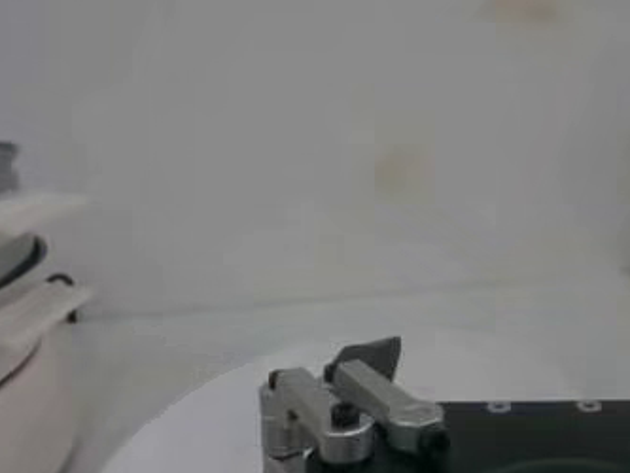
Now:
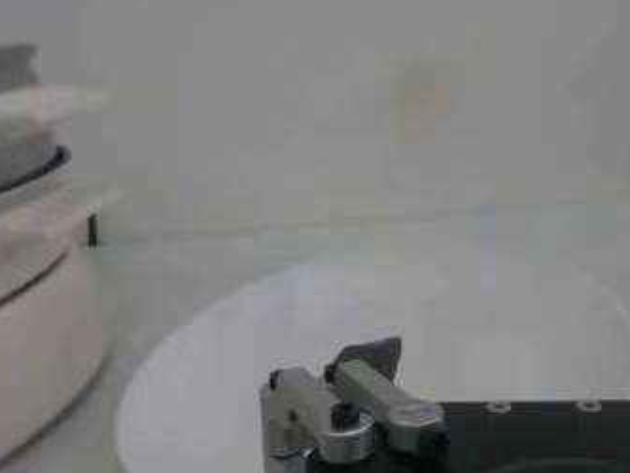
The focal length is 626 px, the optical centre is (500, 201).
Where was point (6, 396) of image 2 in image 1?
out of view
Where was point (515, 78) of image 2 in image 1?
[492, 158]
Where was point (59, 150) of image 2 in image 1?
[36, 244]
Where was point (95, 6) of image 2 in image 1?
[84, 92]
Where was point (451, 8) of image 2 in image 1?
[429, 92]
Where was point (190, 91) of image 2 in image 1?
[173, 172]
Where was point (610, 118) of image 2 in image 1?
[585, 196]
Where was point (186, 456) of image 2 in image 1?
out of view
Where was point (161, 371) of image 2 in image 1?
[125, 471]
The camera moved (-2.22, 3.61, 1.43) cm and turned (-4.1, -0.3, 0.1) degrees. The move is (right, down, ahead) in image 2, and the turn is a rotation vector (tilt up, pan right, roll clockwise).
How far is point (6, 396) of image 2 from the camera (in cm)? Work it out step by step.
Same point in image 1: out of view, so can't triangulate
Depth by eye ~ 34.4 cm
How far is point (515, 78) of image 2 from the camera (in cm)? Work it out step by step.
Same point in image 1: (492, 158)
Lens distortion: small
With the camera's turn undone = (492, 158) rotated by (4.1, 0.3, -0.1) degrees = (495, 113)
Shift in y = 113 - 78 = 35 px
Pixels from centre = 113 - 201 = -88 px
Depth = (focal length * move down - pixels from centre * move ahead) / shift = (626 * 3.61 - (-88) * 1.43) / 35 = (2259.86 - (-125.84)) / 35 = 2385.7 / 35 = 68.2 cm
